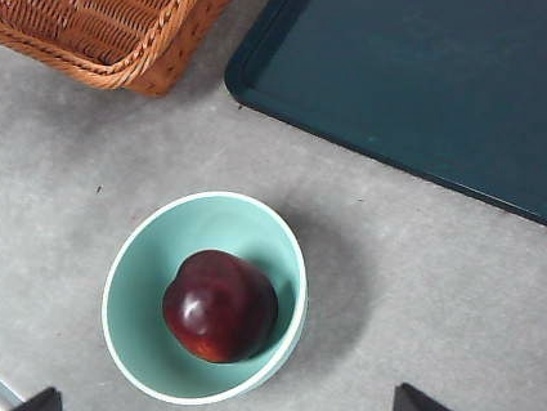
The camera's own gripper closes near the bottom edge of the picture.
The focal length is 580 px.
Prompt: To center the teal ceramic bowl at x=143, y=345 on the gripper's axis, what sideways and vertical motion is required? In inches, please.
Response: Left: 1.9 in and down: 3.6 in

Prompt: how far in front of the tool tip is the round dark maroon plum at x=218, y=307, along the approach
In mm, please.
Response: About 168 mm

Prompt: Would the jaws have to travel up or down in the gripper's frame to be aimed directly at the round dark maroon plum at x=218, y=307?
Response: Down

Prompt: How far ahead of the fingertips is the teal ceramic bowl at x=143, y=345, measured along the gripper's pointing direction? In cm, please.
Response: About 19.1 cm

